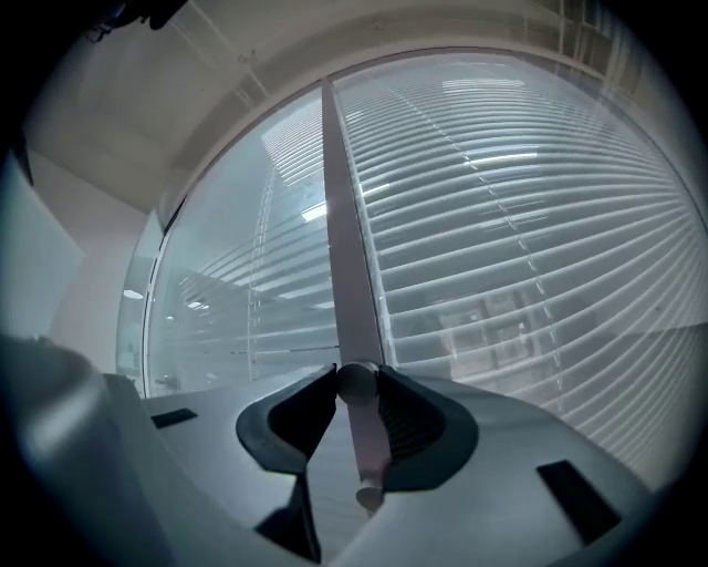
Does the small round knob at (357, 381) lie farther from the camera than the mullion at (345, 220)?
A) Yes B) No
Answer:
B)
